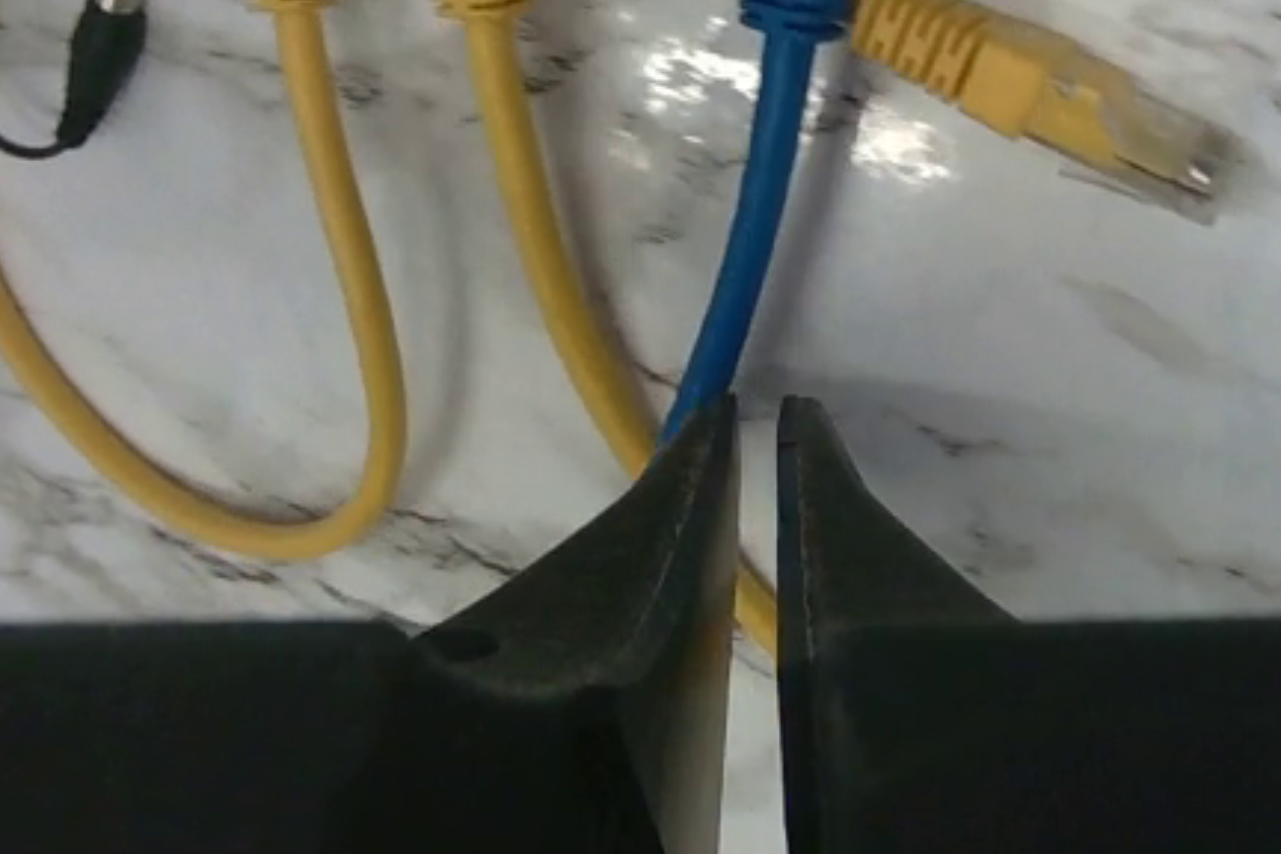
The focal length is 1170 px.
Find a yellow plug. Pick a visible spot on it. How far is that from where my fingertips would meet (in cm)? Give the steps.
Where the fingertips would meet: at (758, 427), depth ≈ 14.9 cm
Yellow plug: at (1018, 75), depth ≈ 12.1 cm
Forward = object depth − fingertip depth = 12.1 − 14.9 = -2.8 cm
Right of the fingertips ≈ 2.8 cm
Down from the fingertips ≈ -4.0 cm
Total distance = √(forward² + right² + down²) = √((-2.8)² + 2.8² + (-4.0)²) = 5.6 cm
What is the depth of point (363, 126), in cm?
17.1
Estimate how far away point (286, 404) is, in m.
0.196
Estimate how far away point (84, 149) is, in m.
0.193
